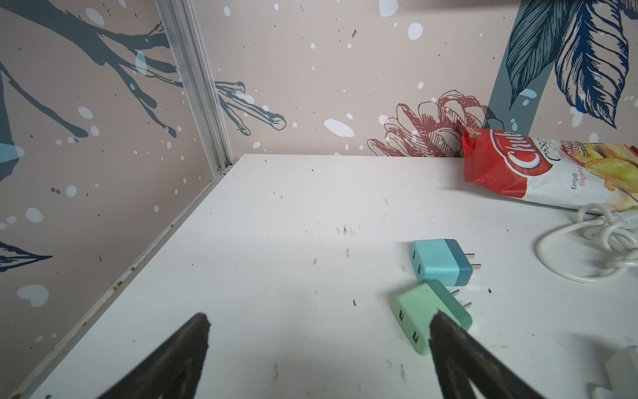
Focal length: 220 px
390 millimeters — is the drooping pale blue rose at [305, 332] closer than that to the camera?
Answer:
not in the image
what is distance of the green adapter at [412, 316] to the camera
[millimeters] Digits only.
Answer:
180
